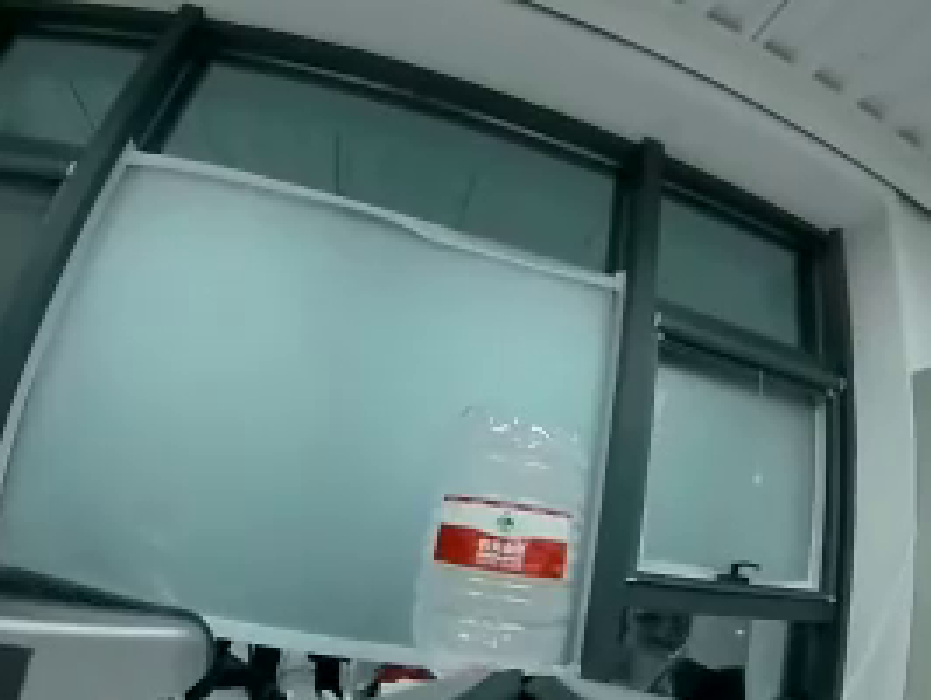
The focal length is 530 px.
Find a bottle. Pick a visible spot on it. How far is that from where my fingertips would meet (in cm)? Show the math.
Where the fingertips would meet: pixel (495, 673), depth ≈ 10.7 cm
Bottle: pixel (498, 582), depth ≈ 71.5 cm
Ahead = object depth - fingertip depth = 71.5 - 10.7 = 60.8 cm
Right of the fingertips ≈ -3.4 cm
Down from the fingertips ≈ 16.6 cm
Total distance = √(ahead² + right² + down²) = √(60.8² + (-3.4)² + 16.6²) = 63.1 cm
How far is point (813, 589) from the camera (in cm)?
161.1
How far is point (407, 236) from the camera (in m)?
1.460
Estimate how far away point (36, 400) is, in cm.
107.1
